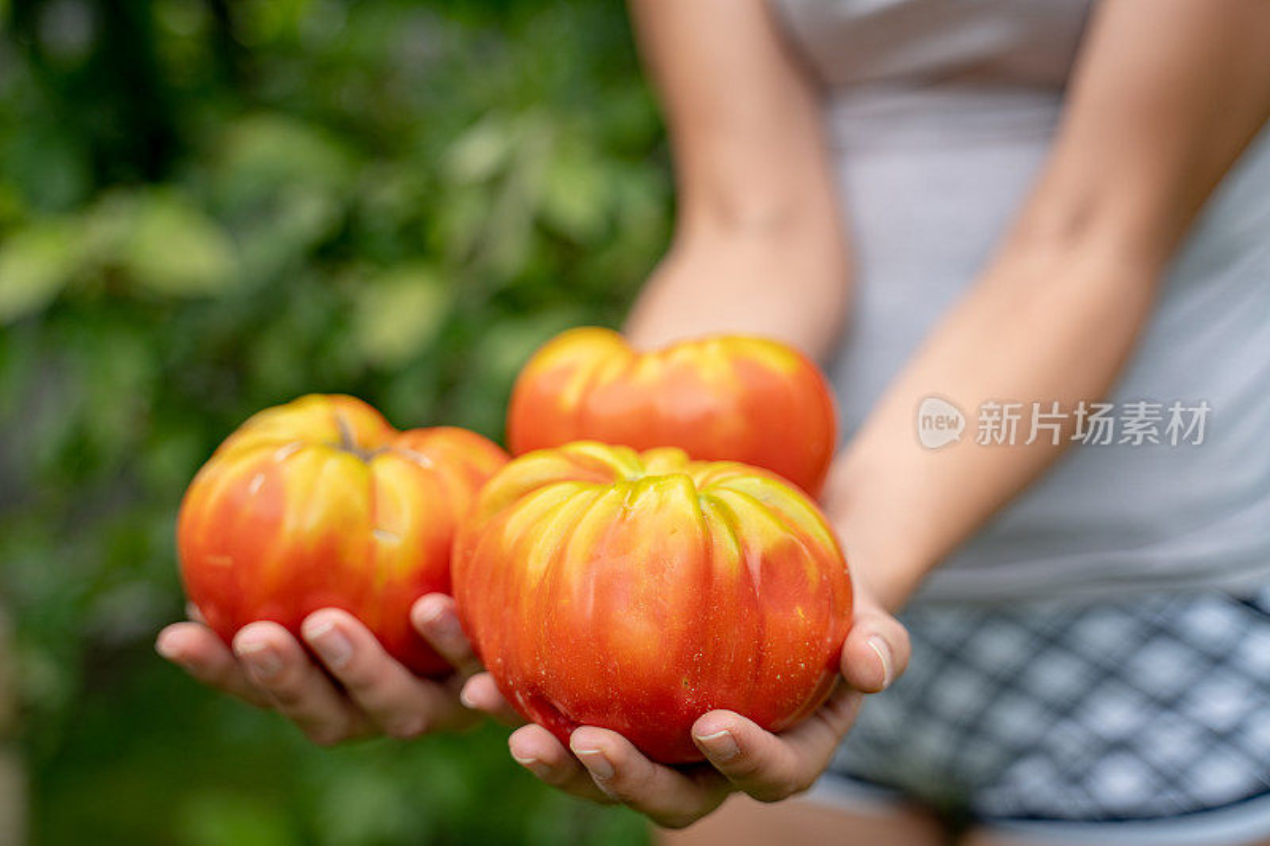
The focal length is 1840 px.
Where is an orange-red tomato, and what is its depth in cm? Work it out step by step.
Location: (650, 594)
Edges: (453, 562), (846, 622)
Size in the image = √((846 - 453)² + (622 - 562)²) = 398 px
Actual size ≈ 11.5 cm
Distance = focal length × actual size / size in the image = 1840 × 11.5 / 398 = 53.2 cm
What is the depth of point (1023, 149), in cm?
68.9
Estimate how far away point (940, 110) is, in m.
0.704
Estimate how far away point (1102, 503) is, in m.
0.675
